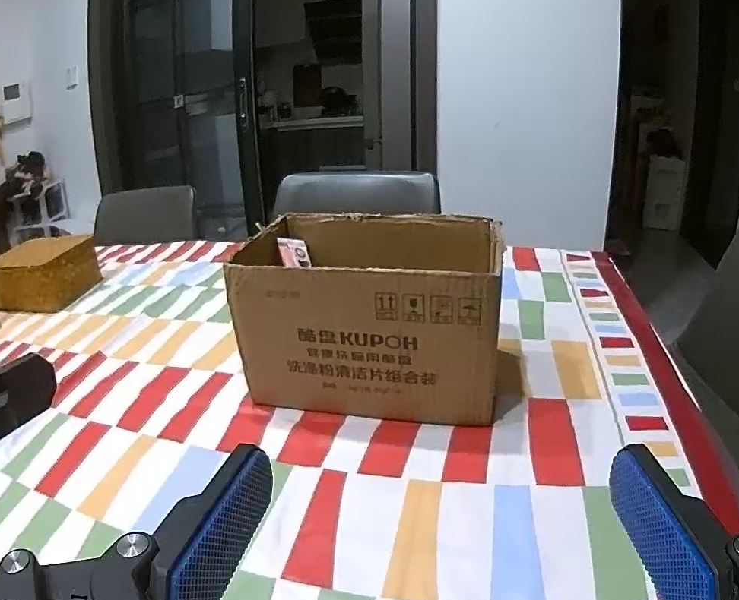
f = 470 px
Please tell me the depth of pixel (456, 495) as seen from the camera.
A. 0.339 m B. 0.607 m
A
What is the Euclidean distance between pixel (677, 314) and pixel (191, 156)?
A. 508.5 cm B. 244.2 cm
B
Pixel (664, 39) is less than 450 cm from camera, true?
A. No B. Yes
B
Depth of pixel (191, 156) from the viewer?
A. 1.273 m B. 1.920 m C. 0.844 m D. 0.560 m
B
